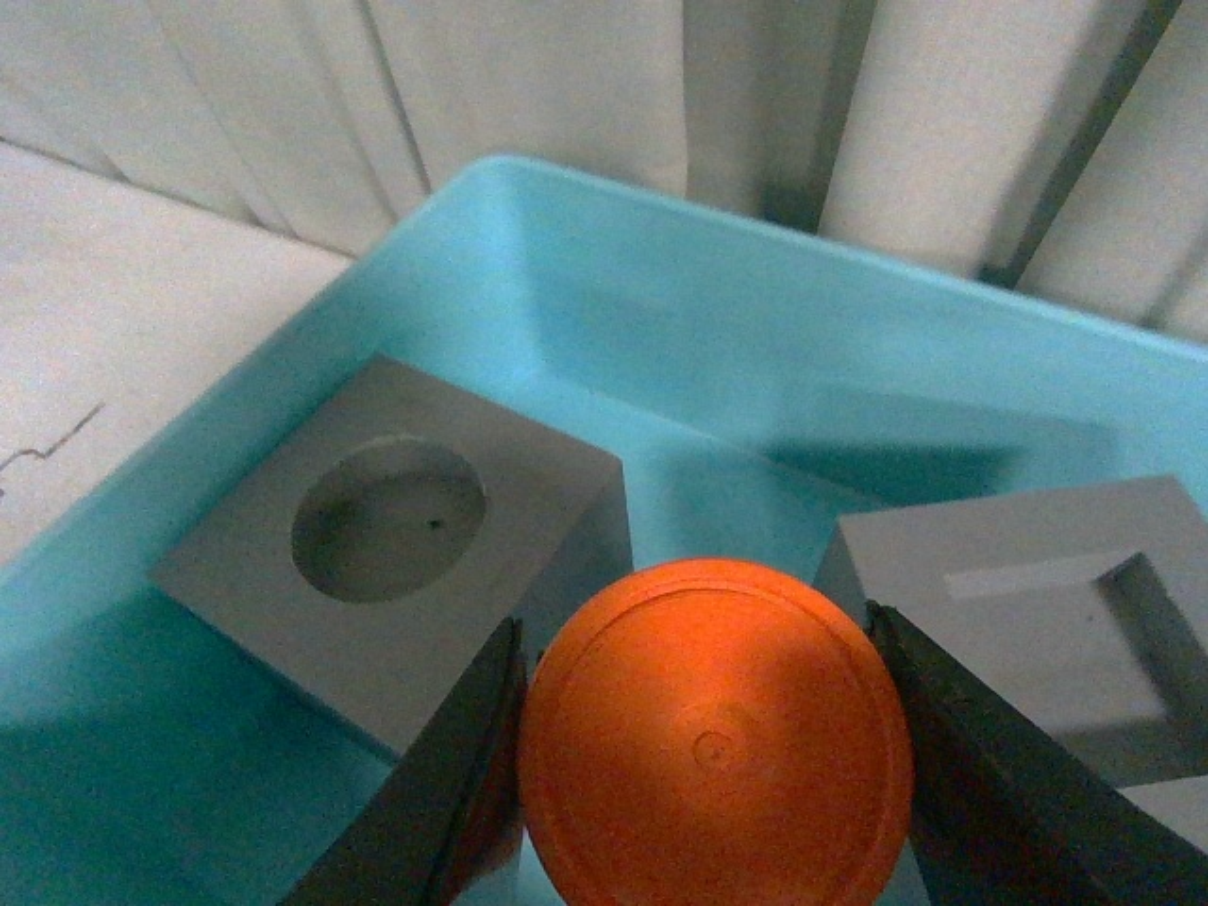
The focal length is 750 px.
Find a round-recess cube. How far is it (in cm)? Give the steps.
Position in the image: (385, 538)
Opposite edges: (281, 675), (538, 423)
Size in pixels = sqrt((538 - 281)^2 + (675 - 423)^2) = 360 px
Real size: about 8.7 cm
Distance from the camera = focal length * real size / size in pixels = 750 * 8.7 / 360 = 18.1 cm
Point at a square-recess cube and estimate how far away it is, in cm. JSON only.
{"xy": [1057, 606], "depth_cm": 17.0}
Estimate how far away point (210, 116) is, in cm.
34.3
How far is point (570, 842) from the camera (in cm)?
8.1
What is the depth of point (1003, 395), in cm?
21.2
